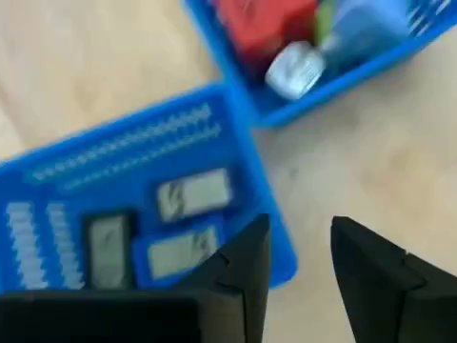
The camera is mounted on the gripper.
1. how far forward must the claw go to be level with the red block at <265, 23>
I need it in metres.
0.106
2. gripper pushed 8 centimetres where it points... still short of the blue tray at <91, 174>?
yes
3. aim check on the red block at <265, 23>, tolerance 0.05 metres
no
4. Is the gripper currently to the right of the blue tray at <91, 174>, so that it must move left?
yes
